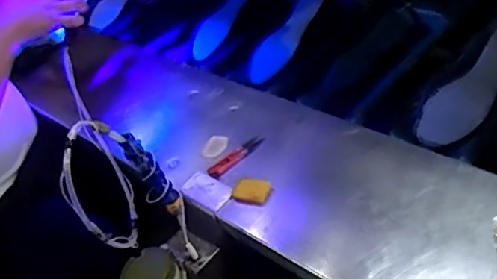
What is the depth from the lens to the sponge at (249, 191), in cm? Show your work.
Edge pixels: (232, 189), (271, 194)
Real size across the line of sight ≈ 5.5 cm
Apparent size = sqrt((271 - 232)^2 + (194 - 189)^2) = 39 px
Focal length ≈ 530 px
Distance = focal length * real size / apparent size = 530 * 5.5 / 39 = 74.7 cm
